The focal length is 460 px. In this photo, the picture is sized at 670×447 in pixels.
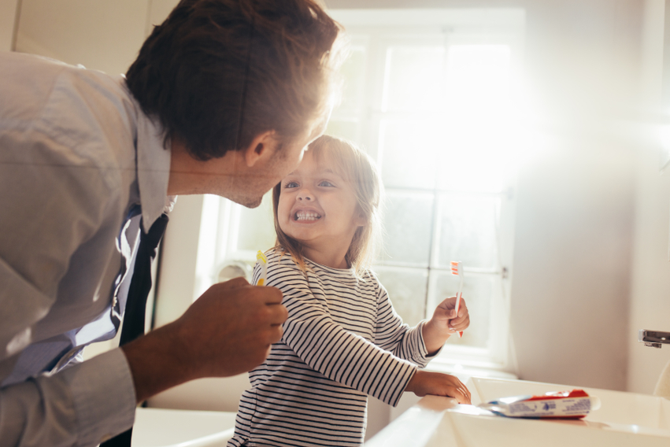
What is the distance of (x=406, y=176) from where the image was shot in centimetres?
94

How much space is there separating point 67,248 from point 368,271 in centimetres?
58

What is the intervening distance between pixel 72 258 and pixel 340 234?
511 mm

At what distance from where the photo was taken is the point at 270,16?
51 centimetres

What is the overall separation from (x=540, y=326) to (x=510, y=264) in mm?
141

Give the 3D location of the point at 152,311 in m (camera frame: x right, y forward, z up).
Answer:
(-0.22, 0.55, -0.11)

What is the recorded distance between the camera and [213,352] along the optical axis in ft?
1.35

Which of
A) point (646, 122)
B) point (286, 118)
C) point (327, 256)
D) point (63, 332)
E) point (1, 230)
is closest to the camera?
point (1, 230)

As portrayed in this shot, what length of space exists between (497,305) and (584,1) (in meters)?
0.63

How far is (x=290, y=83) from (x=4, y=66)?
0.27 metres

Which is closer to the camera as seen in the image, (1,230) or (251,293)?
(1,230)

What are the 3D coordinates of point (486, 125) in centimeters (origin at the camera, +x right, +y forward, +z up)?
(33, 102, 22)

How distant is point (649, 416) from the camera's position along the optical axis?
0.81 metres

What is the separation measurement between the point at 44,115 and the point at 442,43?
78 cm

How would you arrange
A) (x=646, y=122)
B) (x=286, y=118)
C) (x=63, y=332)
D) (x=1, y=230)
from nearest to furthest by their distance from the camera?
(x=1, y=230) → (x=63, y=332) → (x=286, y=118) → (x=646, y=122)

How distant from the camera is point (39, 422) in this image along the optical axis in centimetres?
33

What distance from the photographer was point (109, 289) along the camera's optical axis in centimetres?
45

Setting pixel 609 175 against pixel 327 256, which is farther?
pixel 609 175

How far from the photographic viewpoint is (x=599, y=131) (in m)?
1.00

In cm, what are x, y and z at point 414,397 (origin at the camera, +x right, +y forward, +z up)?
(16, 93, -35)

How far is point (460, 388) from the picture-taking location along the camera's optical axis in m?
0.65

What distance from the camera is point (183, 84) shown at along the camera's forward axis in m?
0.46

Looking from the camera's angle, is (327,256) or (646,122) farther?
(646,122)
